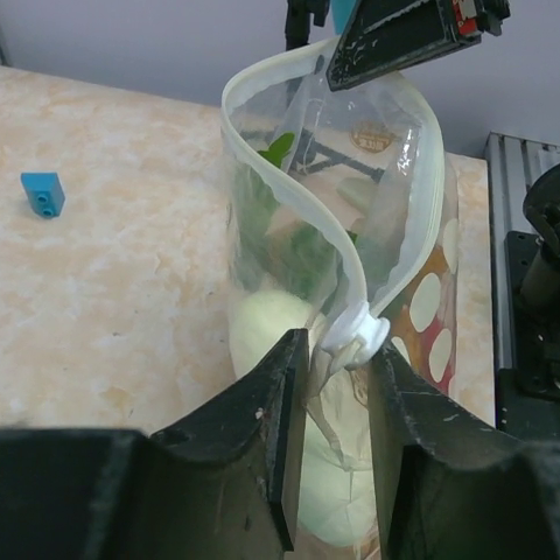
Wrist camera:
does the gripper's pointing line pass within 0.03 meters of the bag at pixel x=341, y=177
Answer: No
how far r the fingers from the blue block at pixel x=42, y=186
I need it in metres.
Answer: 0.434 meters
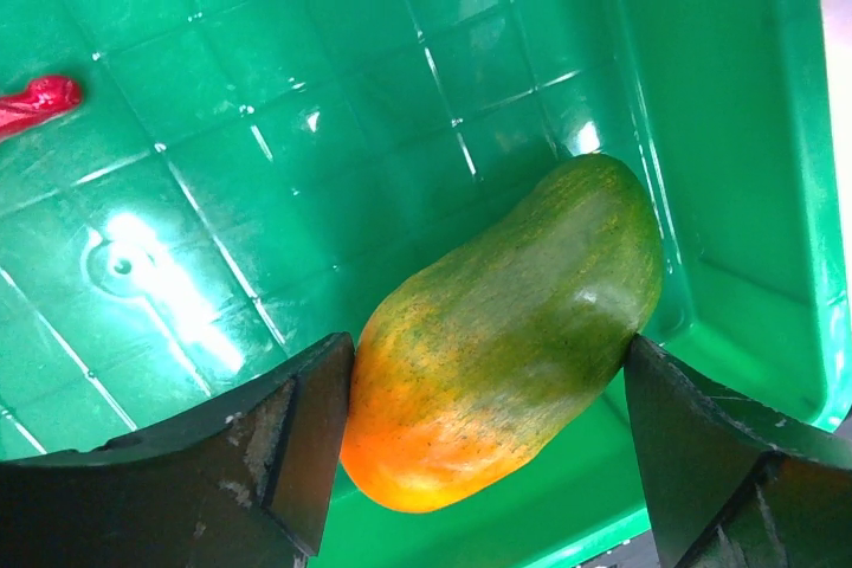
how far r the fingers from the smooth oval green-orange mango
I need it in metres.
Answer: 0.029 meters
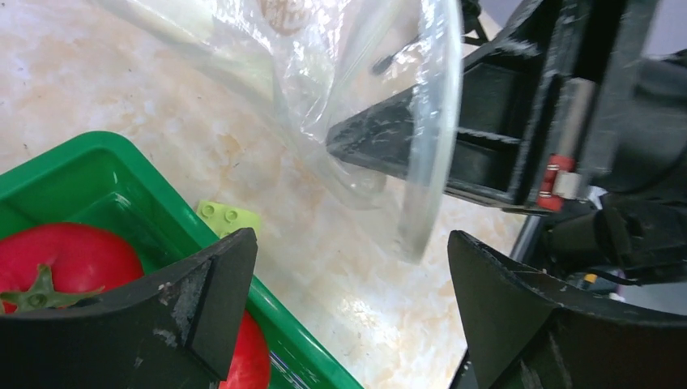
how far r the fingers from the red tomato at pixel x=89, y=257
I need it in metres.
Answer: 0.131 meters
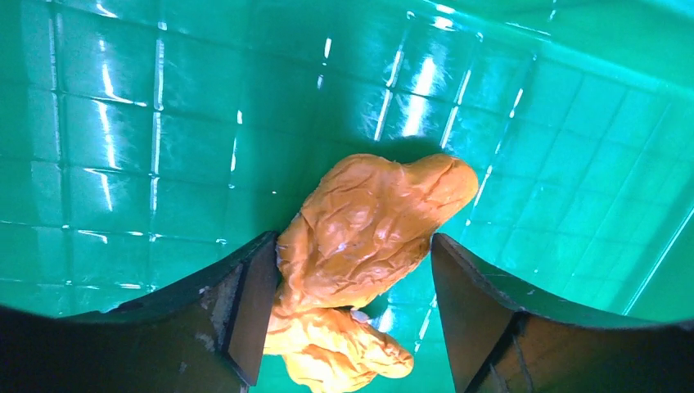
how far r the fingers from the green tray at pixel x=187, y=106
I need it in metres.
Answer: 0.082 meters
